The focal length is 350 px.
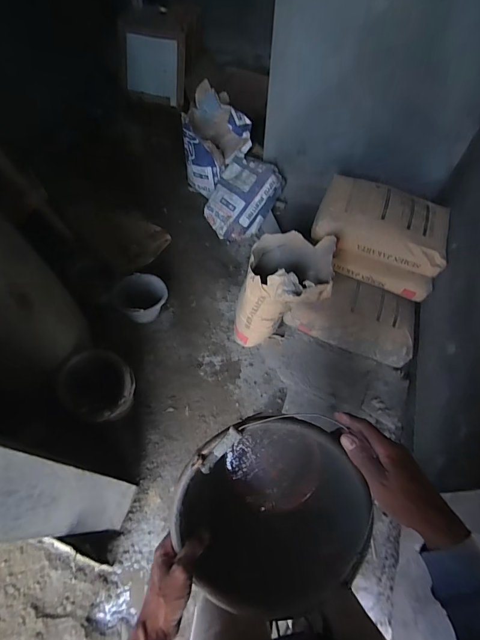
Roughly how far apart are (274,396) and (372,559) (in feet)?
2.314

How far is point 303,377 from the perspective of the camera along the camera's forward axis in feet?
5.054

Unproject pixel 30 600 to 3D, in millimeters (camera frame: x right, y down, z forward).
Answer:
(-717, 962, 1239)

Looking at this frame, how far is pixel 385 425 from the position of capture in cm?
151.7

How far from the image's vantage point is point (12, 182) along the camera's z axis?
164.3 centimetres

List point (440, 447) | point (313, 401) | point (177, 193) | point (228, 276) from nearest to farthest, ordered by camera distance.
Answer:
point (440, 447) → point (313, 401) → point (228, 276) → point (177, 193)

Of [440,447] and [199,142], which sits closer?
[440,447]

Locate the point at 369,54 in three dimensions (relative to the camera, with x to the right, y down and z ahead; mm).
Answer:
(629, -1284, 1626)

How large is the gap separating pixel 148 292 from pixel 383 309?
3.797 feet

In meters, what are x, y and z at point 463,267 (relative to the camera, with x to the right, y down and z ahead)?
(0.916, -0.215, 1.395)

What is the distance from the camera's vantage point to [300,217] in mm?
2409

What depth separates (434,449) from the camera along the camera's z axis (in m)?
1.230

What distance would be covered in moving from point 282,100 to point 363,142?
20.19 inches

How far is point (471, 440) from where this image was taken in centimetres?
104.1

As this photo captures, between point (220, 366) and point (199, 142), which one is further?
point (199, 142)

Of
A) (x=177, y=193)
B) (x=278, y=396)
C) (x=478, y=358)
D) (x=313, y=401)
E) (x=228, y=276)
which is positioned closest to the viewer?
(x=478, y=358)

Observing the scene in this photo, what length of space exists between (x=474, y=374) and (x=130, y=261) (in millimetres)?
1722

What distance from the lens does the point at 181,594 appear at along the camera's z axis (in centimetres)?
46.9

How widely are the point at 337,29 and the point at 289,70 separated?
0.936 feet

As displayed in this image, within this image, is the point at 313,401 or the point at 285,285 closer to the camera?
the point at 285,285

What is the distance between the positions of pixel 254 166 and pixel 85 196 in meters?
1.045

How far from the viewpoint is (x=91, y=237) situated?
1.953 meters

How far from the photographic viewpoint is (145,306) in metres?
1.735
